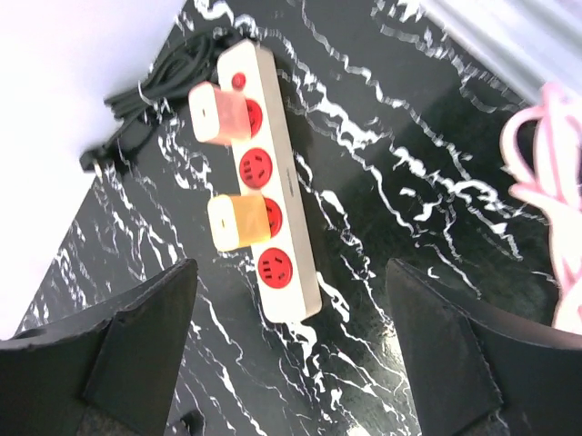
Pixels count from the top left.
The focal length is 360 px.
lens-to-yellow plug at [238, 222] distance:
0.278 metres.
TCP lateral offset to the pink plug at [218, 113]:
Left 0.057 metres.
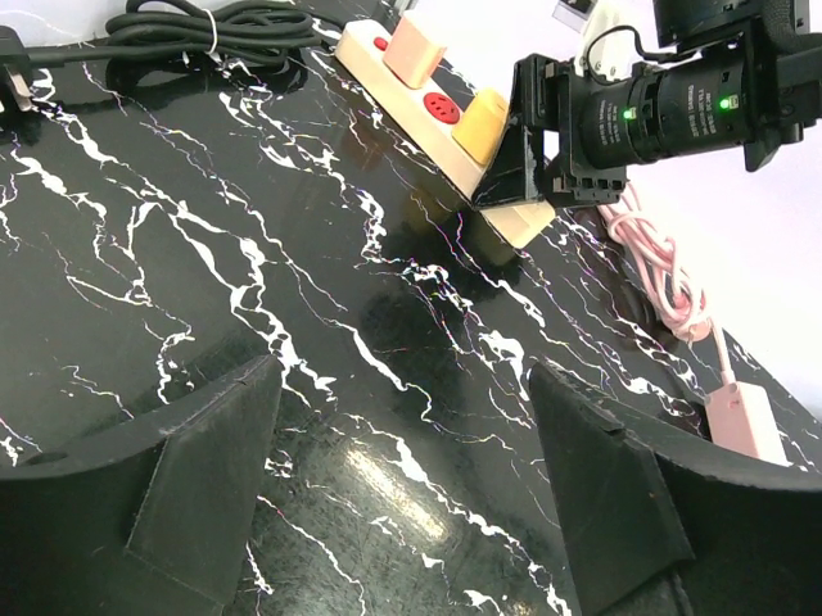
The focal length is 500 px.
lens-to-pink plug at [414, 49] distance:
0.408 metres.
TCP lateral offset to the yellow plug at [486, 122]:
Right 0.059 metres.
